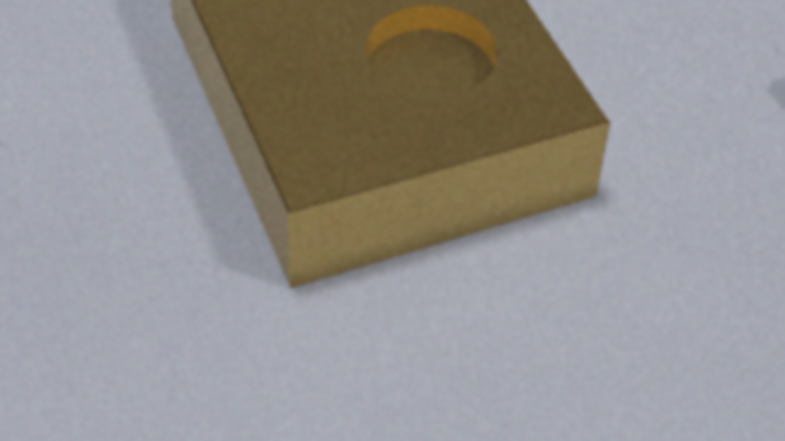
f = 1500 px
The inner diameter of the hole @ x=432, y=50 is 0.9 inches.
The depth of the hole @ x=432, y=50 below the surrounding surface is 0.2 inches.
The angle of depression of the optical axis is 50 degrees.
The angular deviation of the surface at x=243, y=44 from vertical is 90 degrees.
